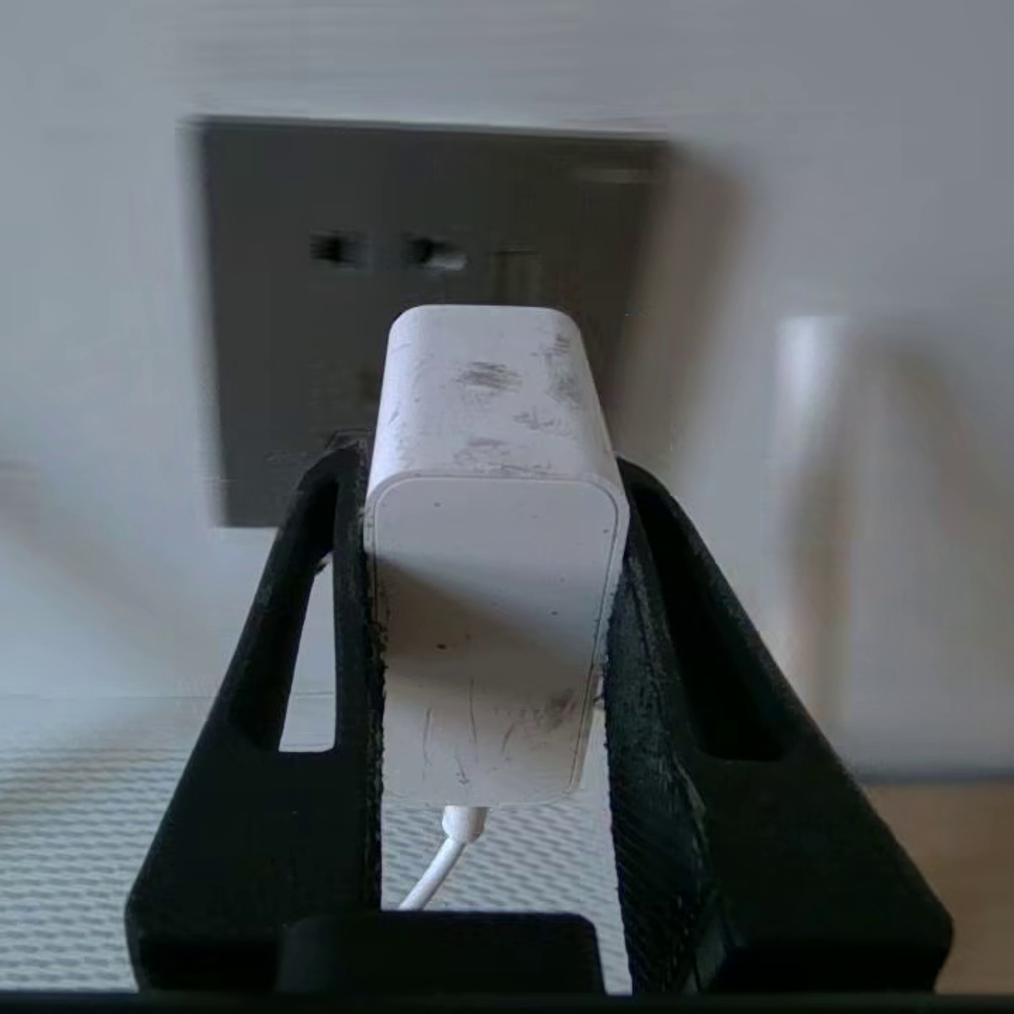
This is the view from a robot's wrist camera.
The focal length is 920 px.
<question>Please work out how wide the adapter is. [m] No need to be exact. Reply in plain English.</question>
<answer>Around 0.03 m, I'd say.</answer>
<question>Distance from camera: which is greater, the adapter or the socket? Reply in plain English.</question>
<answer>That would be the socket.</answer>
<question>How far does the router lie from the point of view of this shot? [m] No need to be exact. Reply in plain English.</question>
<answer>Approximately 0.21 m.</answer>
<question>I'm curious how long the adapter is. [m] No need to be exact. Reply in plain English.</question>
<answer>I'd guess 0.07 m.</answer>
